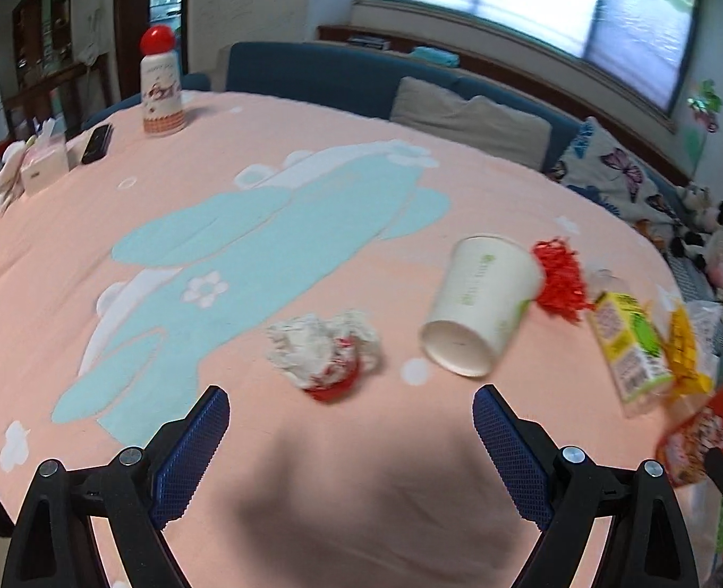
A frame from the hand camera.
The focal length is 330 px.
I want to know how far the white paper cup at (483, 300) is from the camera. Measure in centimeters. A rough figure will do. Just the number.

19

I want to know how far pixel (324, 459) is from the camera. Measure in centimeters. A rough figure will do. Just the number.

16

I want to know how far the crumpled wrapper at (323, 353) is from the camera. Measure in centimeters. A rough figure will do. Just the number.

16

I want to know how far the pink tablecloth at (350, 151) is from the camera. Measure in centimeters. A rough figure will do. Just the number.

42

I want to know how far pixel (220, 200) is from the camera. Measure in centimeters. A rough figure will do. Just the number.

31

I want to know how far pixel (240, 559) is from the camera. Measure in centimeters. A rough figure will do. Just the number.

12

